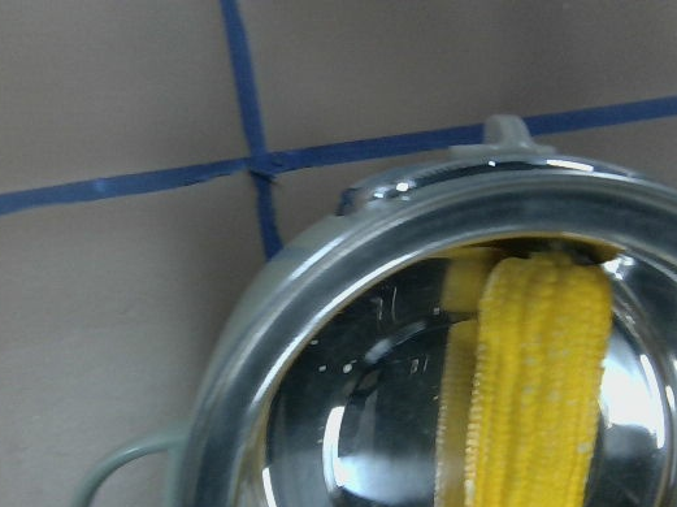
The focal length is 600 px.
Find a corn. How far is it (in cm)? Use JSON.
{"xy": [546, 306], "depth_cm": 21.4}
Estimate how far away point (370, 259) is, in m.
0.178
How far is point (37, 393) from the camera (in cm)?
30.6
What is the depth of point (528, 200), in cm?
18.1
